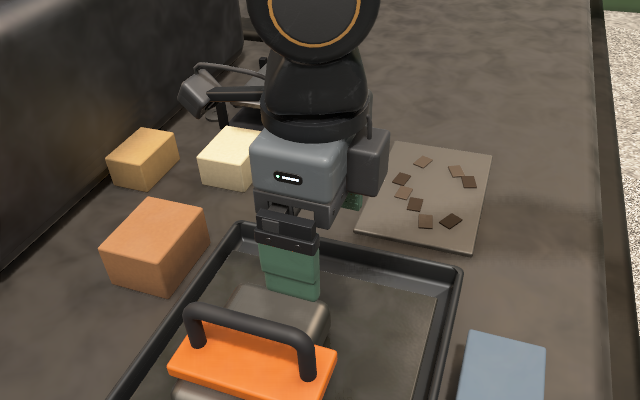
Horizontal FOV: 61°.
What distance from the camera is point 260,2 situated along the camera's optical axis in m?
0.271

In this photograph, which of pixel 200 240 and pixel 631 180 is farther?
pixel 631 180

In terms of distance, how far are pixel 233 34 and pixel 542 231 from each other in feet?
2.228

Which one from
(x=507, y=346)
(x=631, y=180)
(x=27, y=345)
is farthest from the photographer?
(x=631, y=180)

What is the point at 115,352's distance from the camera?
0.565 m

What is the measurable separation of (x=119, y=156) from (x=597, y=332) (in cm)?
63.8

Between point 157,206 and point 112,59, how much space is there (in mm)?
237

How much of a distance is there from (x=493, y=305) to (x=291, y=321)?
237 millimetres

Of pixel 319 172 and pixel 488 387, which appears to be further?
pixel 488 387

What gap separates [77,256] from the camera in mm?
681

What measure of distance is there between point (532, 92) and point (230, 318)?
0.760m

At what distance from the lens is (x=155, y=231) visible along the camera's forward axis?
2.035 feet

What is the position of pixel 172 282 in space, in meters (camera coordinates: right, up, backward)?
(-0.168, -0.094, -0.616)

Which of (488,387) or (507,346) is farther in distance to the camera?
(507,346)

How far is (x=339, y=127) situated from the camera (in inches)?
12.68

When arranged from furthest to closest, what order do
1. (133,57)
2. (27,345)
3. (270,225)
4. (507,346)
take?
(133,57) → (27,345) → (507,346) → (270,225)

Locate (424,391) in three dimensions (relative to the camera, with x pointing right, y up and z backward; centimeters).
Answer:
(9.7, -17.9, -50.6)

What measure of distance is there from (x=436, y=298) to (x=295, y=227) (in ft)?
0.911

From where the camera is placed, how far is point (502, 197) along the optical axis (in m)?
0.736

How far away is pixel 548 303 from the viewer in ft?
1.938

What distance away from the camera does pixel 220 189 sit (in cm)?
77.8

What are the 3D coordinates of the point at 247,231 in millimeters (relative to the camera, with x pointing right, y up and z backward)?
(-90, -39, -670)

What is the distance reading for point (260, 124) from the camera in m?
0.877
